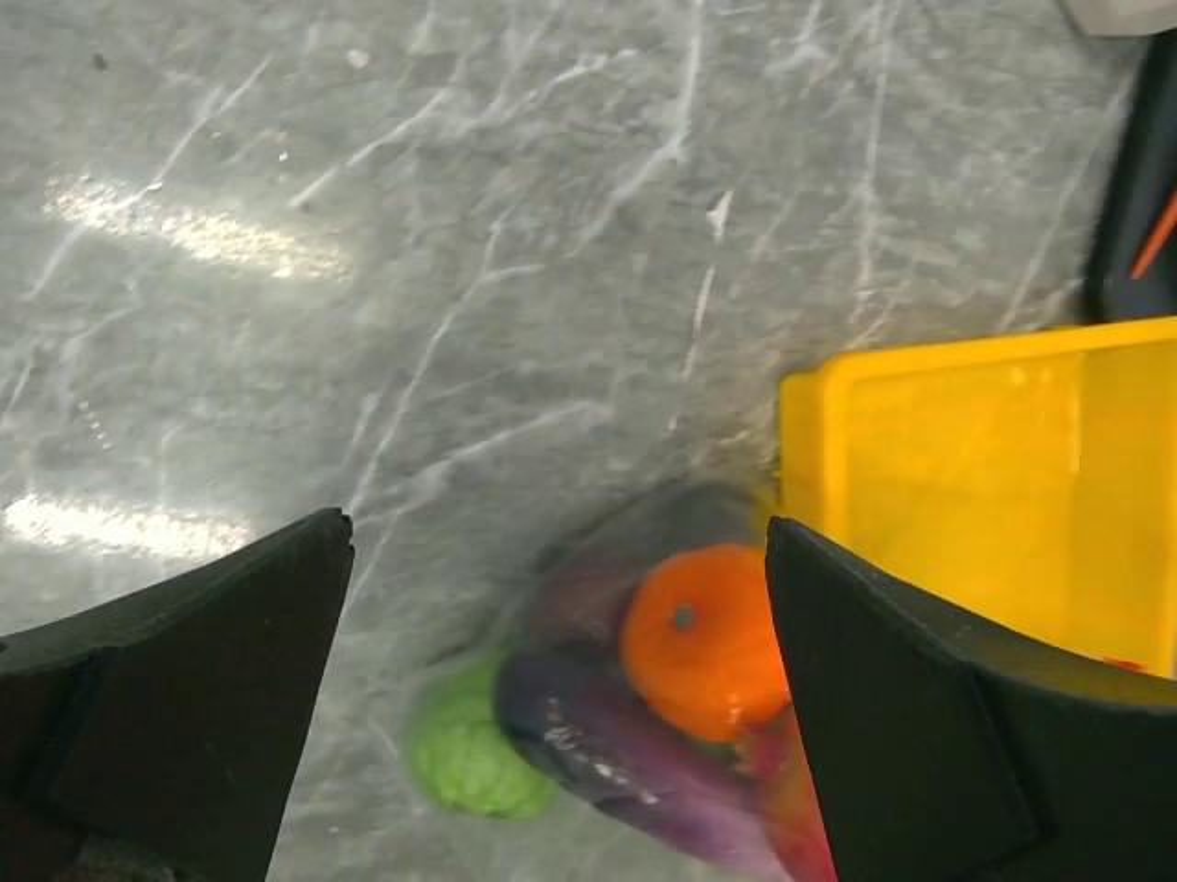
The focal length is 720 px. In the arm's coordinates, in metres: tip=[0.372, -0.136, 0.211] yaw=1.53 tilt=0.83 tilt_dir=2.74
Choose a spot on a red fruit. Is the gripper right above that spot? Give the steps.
Red fruit: pixel (791, 809)
Going straight down, the gripper lands at: (427, 435)
Offset right in the picture ≈ 0.090 m
Offset up in the picture ≈ -0.106 m
Picture right, in the arm's axes = (cos(yaw), sin(yaw)) = (cos(1.53), sin(1.53)) = (0.041, 0.999)
Picture up, in the arm's axes = (-sin(yaw), cos(yaw)) = (-0.999, 0.041)
Move = offset right × picture right + offset up × picture up = 0.090 × (0.041, 0.999) + (-0.106) × (-0.999, 0.041) = (0.110, 0.086) m
New position = tip + move = (0.372, -0.136) + (0.110, 0.086) = (0.482, -0.050) m
Length of the move = √(0.110² + 0.086²) = 0.140 m
Lined up (within 0.02 m)? 0.140 ≥ 0.02, so no
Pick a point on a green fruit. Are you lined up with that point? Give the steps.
Green fruit: pixel (464, 763)
Going straight down, the gripper lands at: (427, 435)
Offset right in the picture ≈ 0.003 m
Offset up in the picture ≈ -0.126 m
Picture right, in the arm's axes = (cos(yaw), sin(yaw)) = (cos(1.53), sin(1.53)) = (0.041, 0.999)
Picture up, in the arm's axes = (-sin(yaw), cos(yaw)) = (-0.999, 0.041)
Move = offset right × picture right + offset up × picture up = 0.003 × (0.041, 0.999) + (-0.126) × (-0.999, 0.041) = (0.126, -0.002) m
New position = tip + move = (0.372, -0.136) + (0.126, -0.002) = (0.498, -0.138) m
Length of the move = √(0.126² + (-0.002)²) = 0.126 m
Lined up (within 0.02 m)? 0.126 ≥ 0.02, so no
